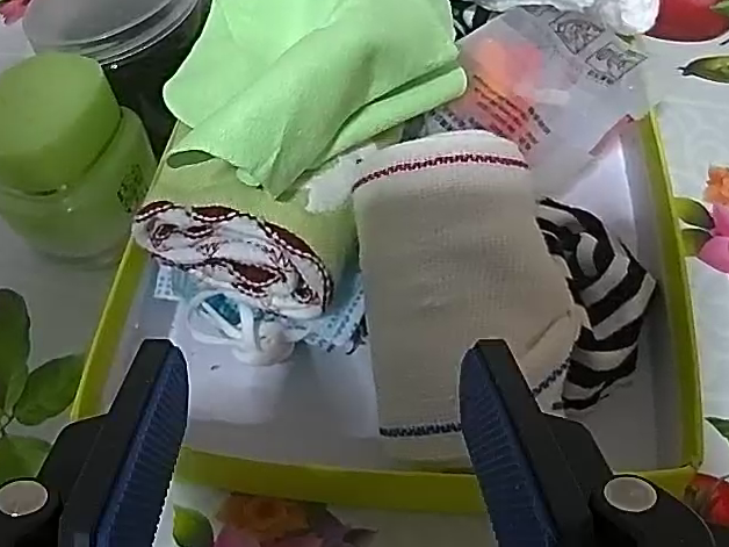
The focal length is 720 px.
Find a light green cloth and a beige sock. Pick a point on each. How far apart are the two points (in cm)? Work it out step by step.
Light green cloth: pixel (293, 73), depth ~ 16.2 cm
Beige sock: pixel (460, 267), depth ~ 14.8 cm
Gap in the image plane ~ 5.6 cm
Depth gap = 16.2 - 14.8 = 1.4 cm
Straight-line distance = sqrt(gap in the image plane**2 + depth gap**2) = sqrt(5.6**2 + 1.4**2) = 5.8 cm
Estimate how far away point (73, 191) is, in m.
0.215
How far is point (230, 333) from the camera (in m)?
0.192
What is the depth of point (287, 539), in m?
0.168
